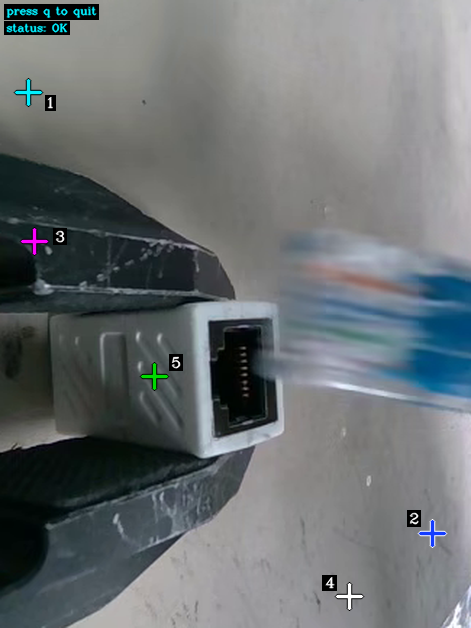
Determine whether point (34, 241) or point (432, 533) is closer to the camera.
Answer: The closer one is point (34, 241).
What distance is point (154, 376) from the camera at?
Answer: About 79 mm.
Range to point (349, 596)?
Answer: I'd estimate 168 mm.
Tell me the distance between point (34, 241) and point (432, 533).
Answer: About 201 mm apart.
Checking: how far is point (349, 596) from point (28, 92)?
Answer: Estimated: 157 mm.
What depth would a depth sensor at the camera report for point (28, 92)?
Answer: It's 89 mm away.
